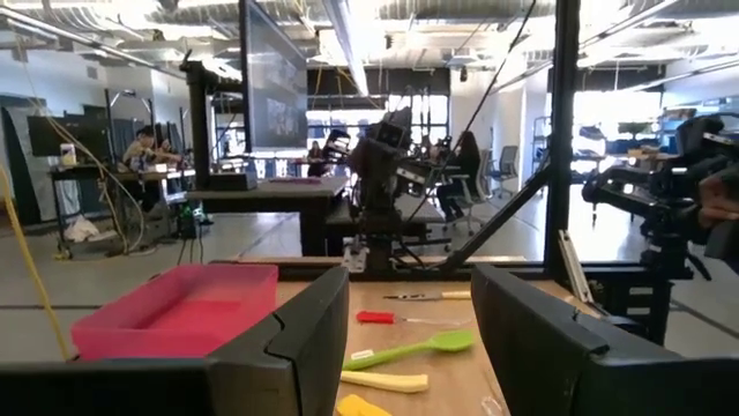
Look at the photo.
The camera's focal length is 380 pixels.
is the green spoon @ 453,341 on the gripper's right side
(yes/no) Yes
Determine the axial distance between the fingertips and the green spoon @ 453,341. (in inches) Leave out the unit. 12.9
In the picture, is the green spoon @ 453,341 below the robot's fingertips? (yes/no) Yes
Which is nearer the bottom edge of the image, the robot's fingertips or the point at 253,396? The point at 253,396
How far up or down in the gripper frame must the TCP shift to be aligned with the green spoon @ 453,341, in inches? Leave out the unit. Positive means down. 11.3
